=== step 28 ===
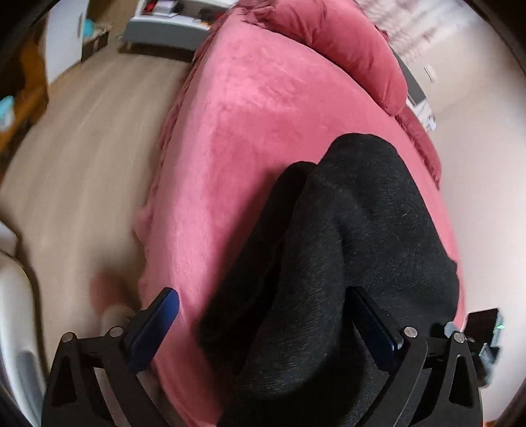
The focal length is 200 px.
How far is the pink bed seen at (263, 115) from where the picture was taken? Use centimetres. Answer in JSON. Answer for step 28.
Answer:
{"value_cm": 19.0}
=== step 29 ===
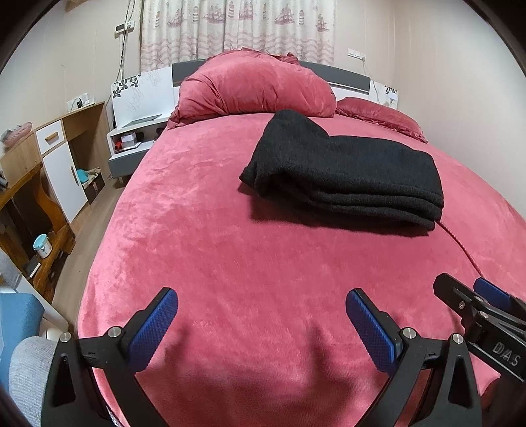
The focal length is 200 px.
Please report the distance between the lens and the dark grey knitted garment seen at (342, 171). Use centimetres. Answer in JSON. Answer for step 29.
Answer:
{"value_cm": 21.7}
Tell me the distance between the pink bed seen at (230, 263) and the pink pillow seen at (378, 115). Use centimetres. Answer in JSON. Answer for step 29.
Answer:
{"value_cm": 136.8}
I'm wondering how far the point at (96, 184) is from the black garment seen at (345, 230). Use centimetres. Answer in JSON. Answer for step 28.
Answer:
{"value_cm": 66.2}
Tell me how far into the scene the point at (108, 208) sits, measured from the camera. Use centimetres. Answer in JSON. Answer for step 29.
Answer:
{"value_cm": 108.4}
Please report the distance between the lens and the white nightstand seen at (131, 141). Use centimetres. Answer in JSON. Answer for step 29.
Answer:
{"value_cm": 119.5}
